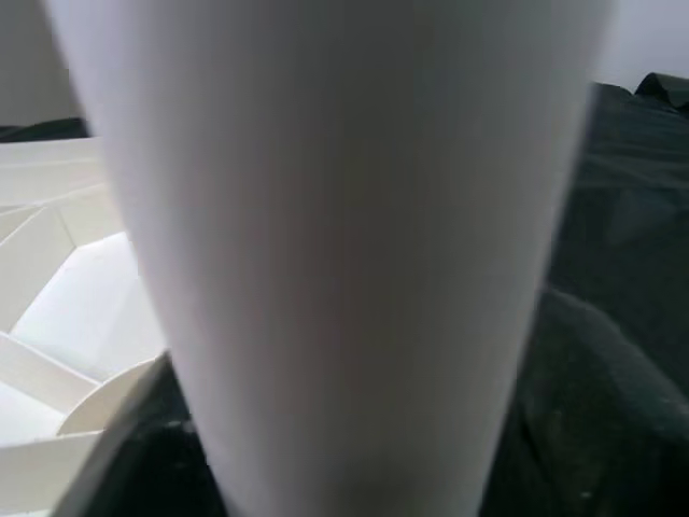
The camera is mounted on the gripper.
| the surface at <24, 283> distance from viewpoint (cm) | 21.5 |
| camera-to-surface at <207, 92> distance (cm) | 4.1 |
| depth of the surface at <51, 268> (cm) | 22.8 |
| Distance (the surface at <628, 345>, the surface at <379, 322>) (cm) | 4.2 |
